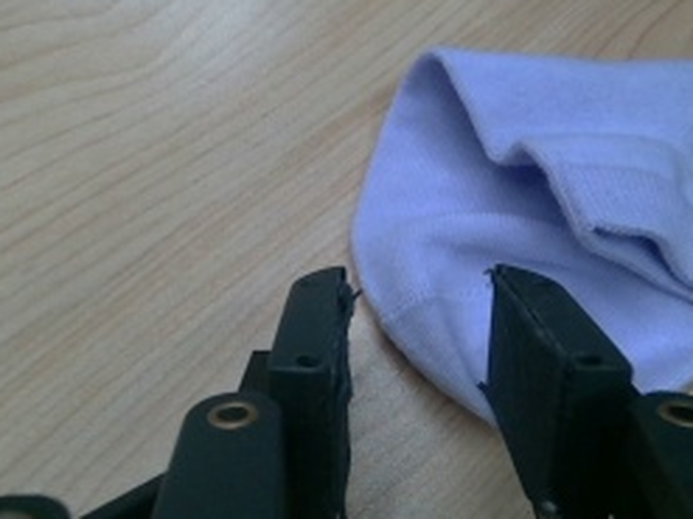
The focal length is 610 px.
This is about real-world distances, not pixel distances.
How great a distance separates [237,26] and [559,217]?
0.106 m

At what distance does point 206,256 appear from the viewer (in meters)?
0.132

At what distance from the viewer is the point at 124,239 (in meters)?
0.133

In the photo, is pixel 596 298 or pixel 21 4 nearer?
pixel 596 298

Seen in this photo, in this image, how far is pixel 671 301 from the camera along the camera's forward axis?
4.85 inches

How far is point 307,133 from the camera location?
15.0cm

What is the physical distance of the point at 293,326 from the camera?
0.082m

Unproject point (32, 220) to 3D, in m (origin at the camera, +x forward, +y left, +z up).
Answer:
(0.135, 0.069, 0.009)

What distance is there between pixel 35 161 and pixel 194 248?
4.6 cm

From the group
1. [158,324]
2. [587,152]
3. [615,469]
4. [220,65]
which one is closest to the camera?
[615,469]

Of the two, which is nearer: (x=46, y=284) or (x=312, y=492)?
(x=312, y=492)

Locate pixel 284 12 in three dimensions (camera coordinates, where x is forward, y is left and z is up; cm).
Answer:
(17.3, 1.7, 6.9)

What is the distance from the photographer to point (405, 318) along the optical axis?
0.113m

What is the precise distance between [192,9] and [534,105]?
3.89 inches

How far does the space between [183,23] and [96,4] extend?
26 millimetres

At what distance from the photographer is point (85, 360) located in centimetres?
11.9

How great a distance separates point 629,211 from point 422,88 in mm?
58

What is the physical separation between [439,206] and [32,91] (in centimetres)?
10.5

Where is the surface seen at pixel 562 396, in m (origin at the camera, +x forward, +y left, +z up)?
(0.069, -0.025, -0.016)

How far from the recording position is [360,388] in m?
0.118

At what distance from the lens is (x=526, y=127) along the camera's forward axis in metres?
0.131

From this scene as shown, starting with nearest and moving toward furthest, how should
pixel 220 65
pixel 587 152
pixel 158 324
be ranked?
pixel 587 152 < pixel 158 324 < pixel 220 65

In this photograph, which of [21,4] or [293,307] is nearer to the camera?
[293,307]
